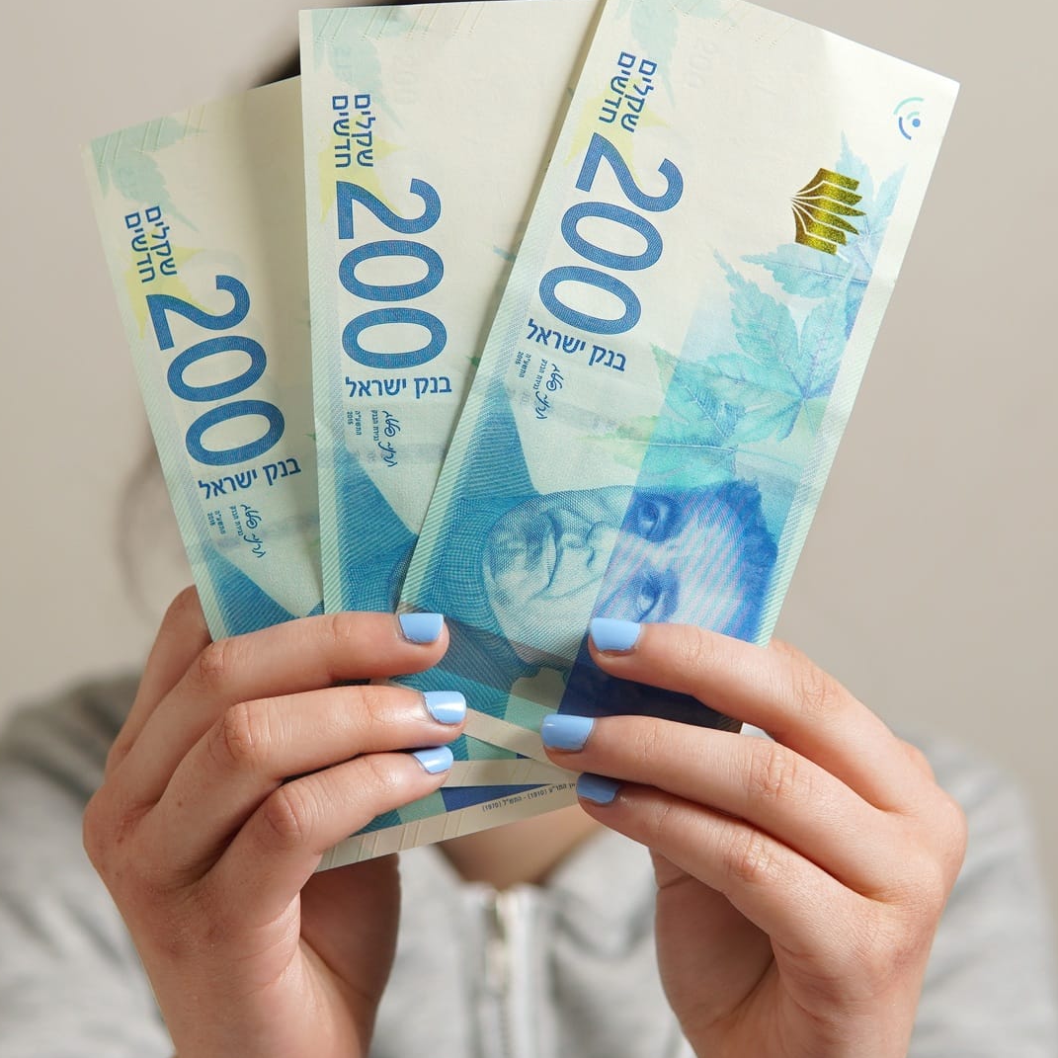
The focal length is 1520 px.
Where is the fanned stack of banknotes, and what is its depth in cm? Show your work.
Location: (514, 335)
Endpoints: (198, 564), (909, 66)
Span in pixels = √((909 - 198)² + (564 - 66)²) = 868 px
True span ≈ 16.8 cm
Distance = focal length · true span / span in pixels = 1520 · 16.8 / 868 = 29.4 cm
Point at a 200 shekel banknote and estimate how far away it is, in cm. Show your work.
Location: (670, 345)
Endpoints: (510, 748), (806, 25)
Span in pixels = √((806 - 510)² + (748 - 25)²) = 781 px
True span ≈ 15.1 cm
Distance = focal length · true span / span in pixels = 1520 · 15.1 / 781 = 29.4 cm
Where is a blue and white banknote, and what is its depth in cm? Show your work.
Location: (419, 295)
Endpoints: (395, 847), (431, 5)
Span in pixels = √((431 - 395)² + (847 - 5)²) = 843 px
True span ≈ 16.3 cm
Distance = focal length · true span / span in pixels = 1520 · 16.3 / 843 = 29.4 cm
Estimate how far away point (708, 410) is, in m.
0.295
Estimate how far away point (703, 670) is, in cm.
27.2
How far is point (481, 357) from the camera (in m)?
0.295
